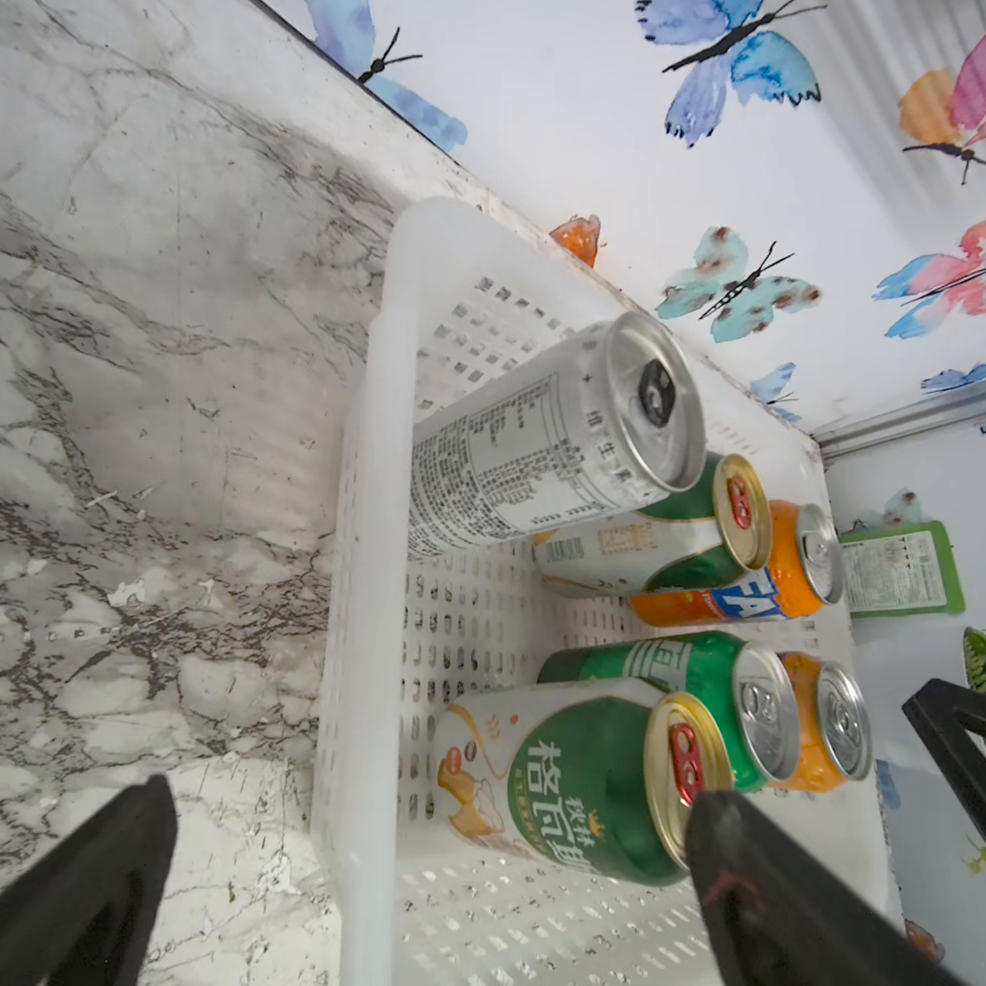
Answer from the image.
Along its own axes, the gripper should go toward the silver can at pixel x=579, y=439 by 4.3 centimeters to the right and 3.0 centimeters up.
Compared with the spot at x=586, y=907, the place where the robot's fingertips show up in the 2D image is higher.
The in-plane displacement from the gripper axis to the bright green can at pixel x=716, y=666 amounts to 12.0 centimeters to the right and 7.6 centimeters down.
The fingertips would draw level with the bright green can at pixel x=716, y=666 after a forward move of 11.6 centimeters.
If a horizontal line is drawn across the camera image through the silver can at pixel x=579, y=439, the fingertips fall below it.
